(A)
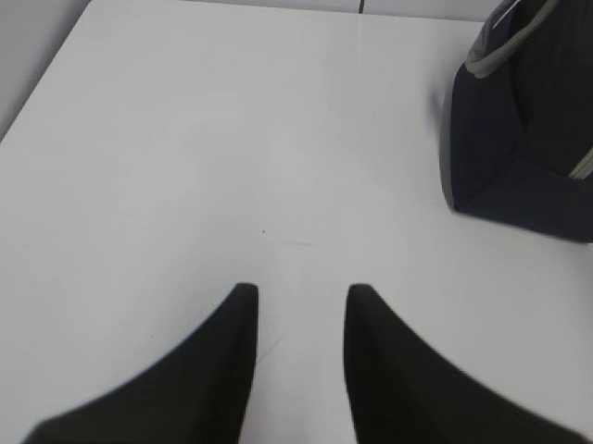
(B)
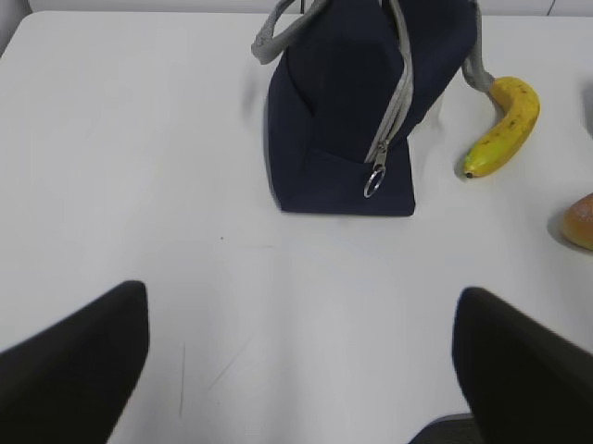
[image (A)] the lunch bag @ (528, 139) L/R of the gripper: Right.
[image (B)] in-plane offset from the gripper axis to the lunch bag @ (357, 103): Right: 4.5 centimetres, up: 1.9 centimetres.
